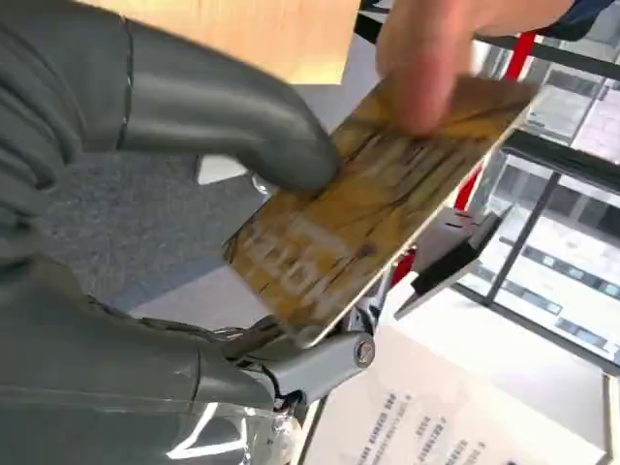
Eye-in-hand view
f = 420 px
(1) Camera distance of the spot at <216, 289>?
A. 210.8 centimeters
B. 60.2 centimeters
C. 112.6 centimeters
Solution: A
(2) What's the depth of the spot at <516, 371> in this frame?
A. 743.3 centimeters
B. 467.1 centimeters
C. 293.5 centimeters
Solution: C
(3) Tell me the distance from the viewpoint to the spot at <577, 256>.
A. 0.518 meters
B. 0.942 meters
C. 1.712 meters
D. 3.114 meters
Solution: D
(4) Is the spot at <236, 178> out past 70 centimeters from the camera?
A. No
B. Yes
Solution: B
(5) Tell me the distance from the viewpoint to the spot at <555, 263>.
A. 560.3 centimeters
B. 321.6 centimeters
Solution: B
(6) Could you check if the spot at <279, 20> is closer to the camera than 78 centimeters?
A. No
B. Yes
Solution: B
